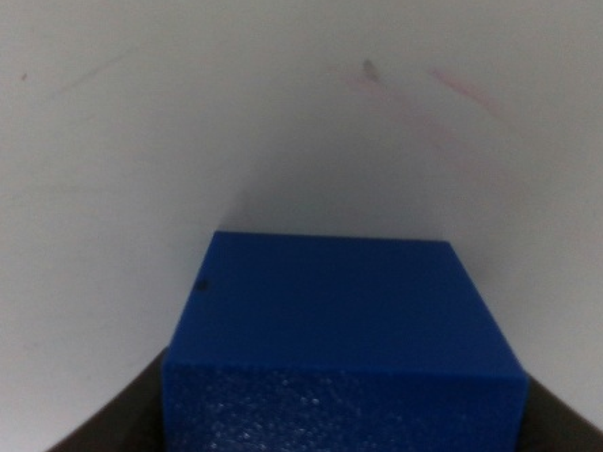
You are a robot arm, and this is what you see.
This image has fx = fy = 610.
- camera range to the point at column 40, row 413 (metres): 0.146
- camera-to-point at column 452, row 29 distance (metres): 0.118
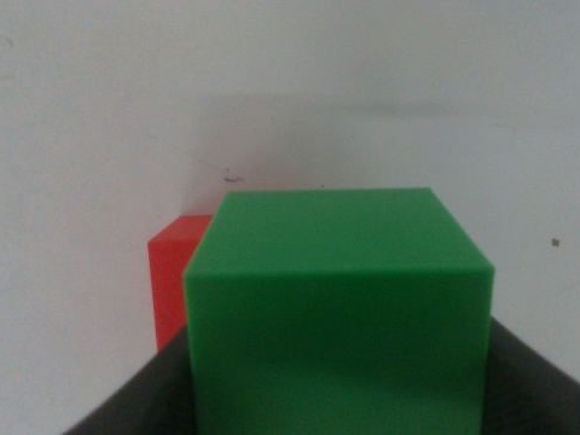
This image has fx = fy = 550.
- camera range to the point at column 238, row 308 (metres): 0.095
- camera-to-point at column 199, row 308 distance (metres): 0.095
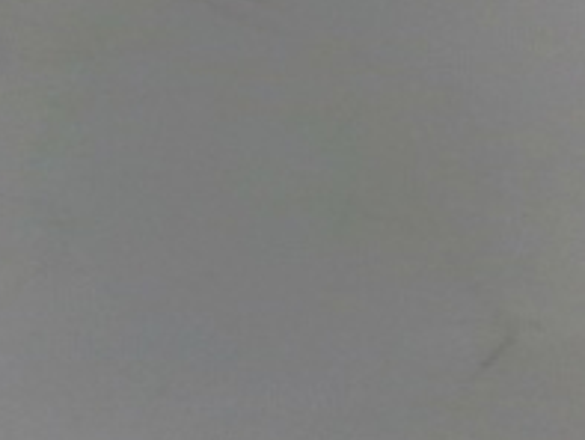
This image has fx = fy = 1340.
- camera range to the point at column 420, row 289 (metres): 0.323
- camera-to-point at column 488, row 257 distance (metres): 0.330
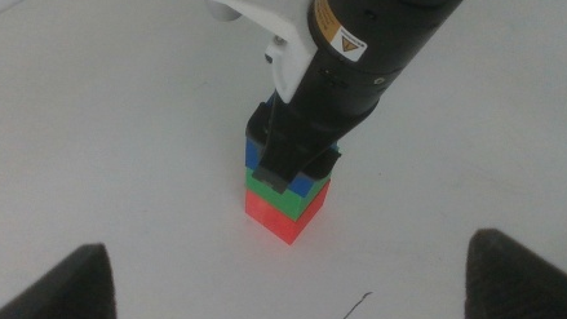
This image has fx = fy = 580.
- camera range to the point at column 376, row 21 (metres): 0.238
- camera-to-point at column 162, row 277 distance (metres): 0.497
